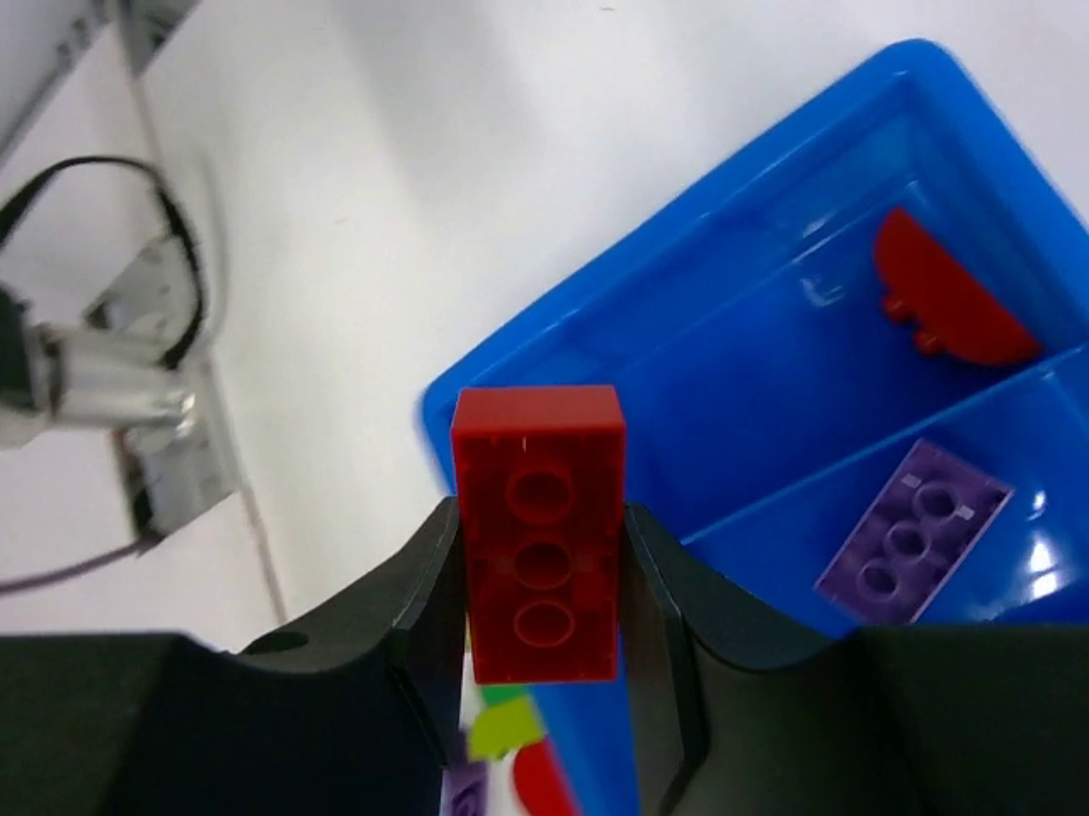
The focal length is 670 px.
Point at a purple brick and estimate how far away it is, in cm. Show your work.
Location: (928, 517)
Opposite edges: (857, 616), (966, 465)
Apparent size = √((966 − 857)² + (616 − 465)²) = 186 px
Real size ≈ 6.2 cm
Distance = focal length × real size / apparent size = 670 × 6.2 / 186 = 22.3 cm
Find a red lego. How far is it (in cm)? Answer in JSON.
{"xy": [538, 451], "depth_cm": 12.5}
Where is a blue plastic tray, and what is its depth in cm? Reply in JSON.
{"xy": [776, 398], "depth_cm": 26.5}
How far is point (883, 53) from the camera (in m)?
0.176
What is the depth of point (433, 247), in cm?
35.9
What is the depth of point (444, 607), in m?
0.099
